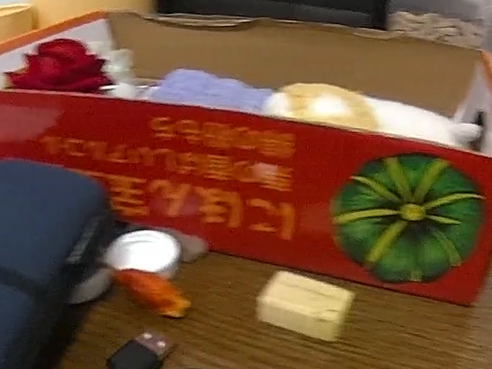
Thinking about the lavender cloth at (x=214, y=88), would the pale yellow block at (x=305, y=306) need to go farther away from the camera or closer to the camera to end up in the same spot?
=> farther
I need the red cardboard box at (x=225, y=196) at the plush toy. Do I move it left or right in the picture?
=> right
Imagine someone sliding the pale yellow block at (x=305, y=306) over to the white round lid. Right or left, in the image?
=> left
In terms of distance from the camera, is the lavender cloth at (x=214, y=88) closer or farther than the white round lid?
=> farther
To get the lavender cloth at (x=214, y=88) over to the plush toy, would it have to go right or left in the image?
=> right
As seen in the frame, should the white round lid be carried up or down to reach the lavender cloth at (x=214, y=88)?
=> up
